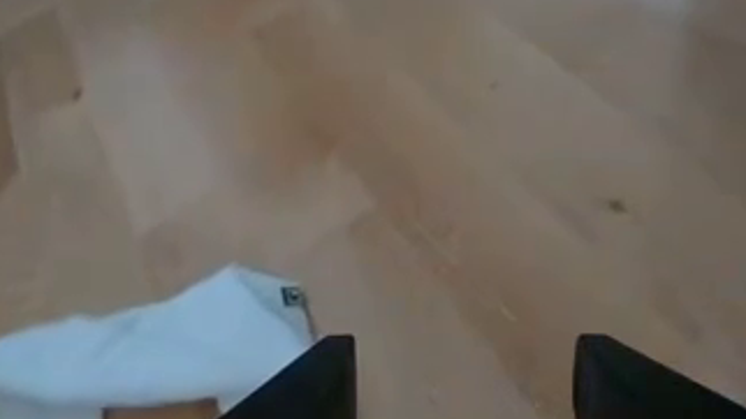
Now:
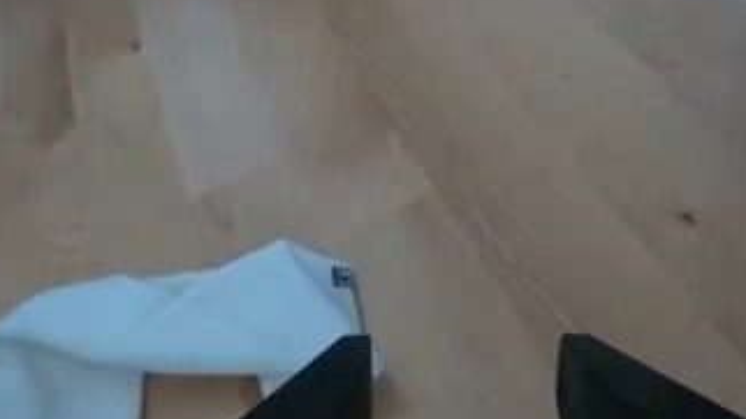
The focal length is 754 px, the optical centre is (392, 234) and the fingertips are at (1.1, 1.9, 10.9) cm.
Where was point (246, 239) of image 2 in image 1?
[195, 269]
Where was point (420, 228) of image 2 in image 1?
[365, 241]
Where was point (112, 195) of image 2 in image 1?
[60, 240]
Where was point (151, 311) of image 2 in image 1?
[105, 347]
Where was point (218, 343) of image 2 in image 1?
[174, 372]
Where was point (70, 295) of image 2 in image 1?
[22, 340]
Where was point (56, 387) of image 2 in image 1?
out of view
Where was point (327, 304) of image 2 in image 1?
[279, 323]
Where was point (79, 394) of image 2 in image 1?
out of view
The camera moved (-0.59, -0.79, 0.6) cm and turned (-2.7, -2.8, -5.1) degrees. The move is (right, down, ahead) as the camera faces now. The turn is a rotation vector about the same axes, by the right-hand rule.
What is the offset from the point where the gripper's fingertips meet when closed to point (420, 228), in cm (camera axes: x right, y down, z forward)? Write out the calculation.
In image 1: (365, 241)
Lens distortion: small
Without the rotation = (365, 241) rotated by (2.7, 2.8, 5.1) degrees = (403, 205)
Disparity in y = 205 - 228 = -23 px
Pixels from centre = 205 - 234 = -29 px
Depth = (focal length * move down - pixels from centre * move ahead) / disparity = (754 * (-0.79) - (-29) * 0.6) / (-23) = (-595.66 - (-17.4)) / (-23) = -578.26 / (-23) = 25.1 cm
Right of the camera = (x - centre x) * depth / focal length = (420 - 392) * 25.1 / 754 = 0.9 cm
Down from the camera = (y - centre y) * depth / focal length = (228 - 234) * 25.1 / 754 = -0.2 cm
From the fingertips = (right, down, depth) - fingertips = (0.9, -0.2, 25.1) - (1.1, 1.9, 10.9) = (-0.2, -2.1, 14.2) cm
Between the fingers? no
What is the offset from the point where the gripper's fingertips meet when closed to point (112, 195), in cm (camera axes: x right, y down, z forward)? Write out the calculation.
In image 1: (60, 240)
Lens distortion: small
Without the rotation = (60, 240) rotated by (2.7, 2.8, 5.1) degrees = (105, 177)
Disparity in y = 177 - 195 = -18 px
Pixels from centre = 177 - 234 = -57 px
Depth = (focal length * move down - pixels from centre * move ahead) / disparity = (754 * (-0.79) - (-57) * 0.6) / (-18) = (-595.66 - (-34.2)) / (-18) = -561.46 / (-18) = 31.2 cm
Right of the camera = (x - centre x) * depth / focal length = (112 - 392) * 31.2 / 754 = -11.6 cm
Down from the camera = (y - centre y) * depth / focal length = (195 - 234) * 31.2 / 754 = -1.6 cm
From the fingertips = (right, down, depth) - fingertips = (-11.6, -1.6, 31.2) - (1.1, 1.9, 10.9) = (-12.7, -3.5, 20.3) cm
Between the fingers? no
